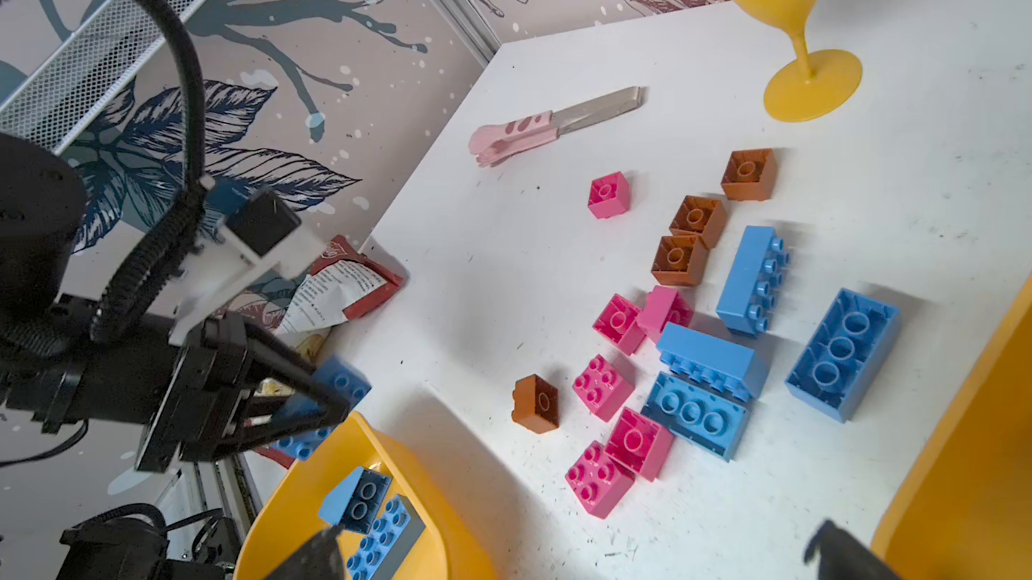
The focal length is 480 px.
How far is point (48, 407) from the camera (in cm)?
23.1
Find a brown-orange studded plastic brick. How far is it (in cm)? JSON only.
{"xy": [750, 171], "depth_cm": 36.2}
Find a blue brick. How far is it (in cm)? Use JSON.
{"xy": [831, 378], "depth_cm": 26.8}
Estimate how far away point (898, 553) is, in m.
0.185
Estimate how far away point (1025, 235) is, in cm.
26.2
